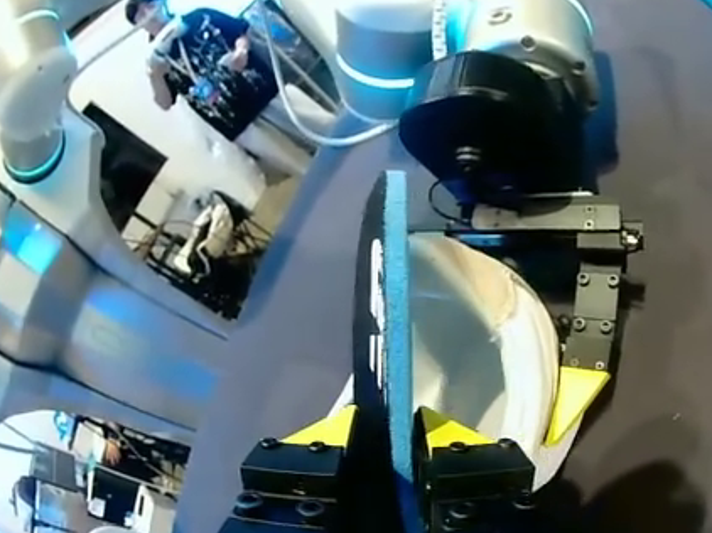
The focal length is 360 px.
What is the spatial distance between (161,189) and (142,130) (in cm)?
53.2

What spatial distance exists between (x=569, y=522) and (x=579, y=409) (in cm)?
7.0

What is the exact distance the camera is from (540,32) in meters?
0.15

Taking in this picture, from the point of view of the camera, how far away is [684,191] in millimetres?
150

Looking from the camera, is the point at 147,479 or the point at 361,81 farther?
the point at 147,479

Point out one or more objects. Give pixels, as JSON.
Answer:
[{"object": "insole", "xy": [390, 319]}]

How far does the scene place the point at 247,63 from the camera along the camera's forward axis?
4.449 ft

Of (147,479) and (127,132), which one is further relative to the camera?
(127,132)

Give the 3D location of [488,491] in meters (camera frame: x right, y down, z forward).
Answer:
(0.030, 0.053, 0.068)

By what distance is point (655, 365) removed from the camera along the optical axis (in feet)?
0.41

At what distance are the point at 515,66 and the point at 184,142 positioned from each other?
10.271 ft

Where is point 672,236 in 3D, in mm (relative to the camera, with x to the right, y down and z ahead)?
(185, -20, 147)

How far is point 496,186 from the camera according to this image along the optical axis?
0.15m

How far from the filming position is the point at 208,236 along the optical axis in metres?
1.95

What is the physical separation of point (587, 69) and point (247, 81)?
5.100 ft

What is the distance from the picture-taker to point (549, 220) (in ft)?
0.47

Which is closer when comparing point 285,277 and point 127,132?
point 285,277

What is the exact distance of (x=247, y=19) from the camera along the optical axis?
1.31 metres
